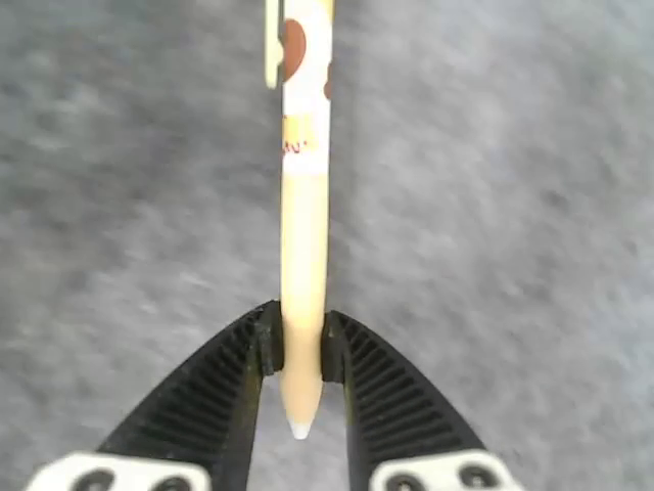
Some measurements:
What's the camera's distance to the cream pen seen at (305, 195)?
around 0.111 m

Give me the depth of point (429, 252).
around 0.131 m

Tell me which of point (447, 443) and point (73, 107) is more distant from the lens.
point (73, 107)

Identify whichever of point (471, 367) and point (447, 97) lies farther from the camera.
point (471, 367)

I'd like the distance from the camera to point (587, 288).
around 0.140 m

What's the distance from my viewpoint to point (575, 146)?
around 0.128 m

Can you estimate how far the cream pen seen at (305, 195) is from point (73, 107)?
around 0.060 m

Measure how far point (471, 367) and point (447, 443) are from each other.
around 0.064 m

